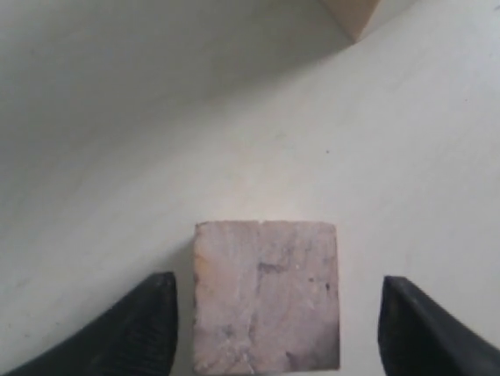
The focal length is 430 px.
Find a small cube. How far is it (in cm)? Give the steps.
Location: (267, 277)
Edges: (266, 221), (266, 372)
Size in the image = 372 - 221 = 151 px
Actual size ≈ 3.9 cm
Depth = focal length * actual size / size in the image = 430 * 3.9 / 151 = 11.1 cm
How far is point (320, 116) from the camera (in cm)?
16.3
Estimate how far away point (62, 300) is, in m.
0.146
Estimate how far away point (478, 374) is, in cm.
7.3
